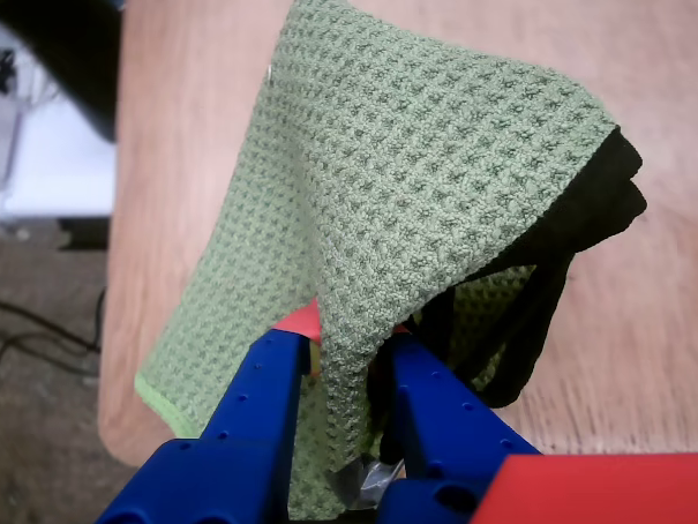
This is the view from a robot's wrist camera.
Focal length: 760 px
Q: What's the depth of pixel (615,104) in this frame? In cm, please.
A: About 30.6 centimetres from the camera.
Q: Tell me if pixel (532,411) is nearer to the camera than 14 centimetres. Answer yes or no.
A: No.
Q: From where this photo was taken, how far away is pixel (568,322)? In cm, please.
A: About 28.2 centimetres from the camera.
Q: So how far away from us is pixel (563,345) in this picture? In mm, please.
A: Approximately 280 millimetres.
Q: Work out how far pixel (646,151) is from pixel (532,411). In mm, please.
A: My estimate is 115 millimetres.
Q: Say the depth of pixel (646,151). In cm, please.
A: Roughly 29.7 centimetres from the viewpoint.
